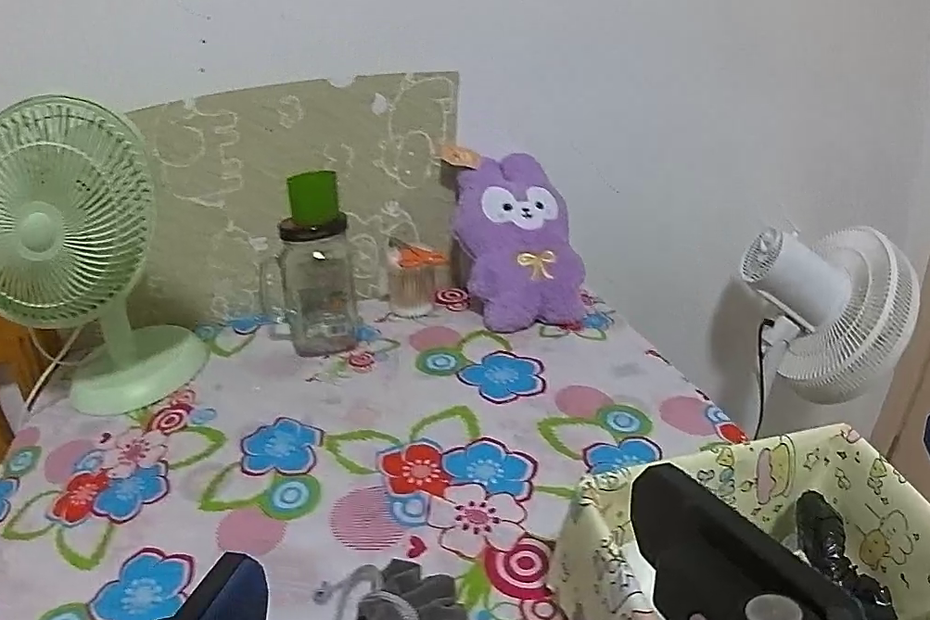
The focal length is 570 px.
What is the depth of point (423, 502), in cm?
40.2
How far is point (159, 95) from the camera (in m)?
0.498
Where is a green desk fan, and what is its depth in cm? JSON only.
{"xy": [54, 189], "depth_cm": 33.1}
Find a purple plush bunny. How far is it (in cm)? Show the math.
Position in the image: (528, 272)
Edge pixels: (472, 256), (568, 229)
Apparent size = sqrt((568 - 472)**2 + (256 - 229)**2) = 100 px
Actual size ~ 11.5 cm
Distance = focal length * actual size / apparent size = 570 * 11.5 / 100 = 65.5 cm
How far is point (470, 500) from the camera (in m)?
0.405
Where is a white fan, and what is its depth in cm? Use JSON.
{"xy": [847, 294], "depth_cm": 71.4}
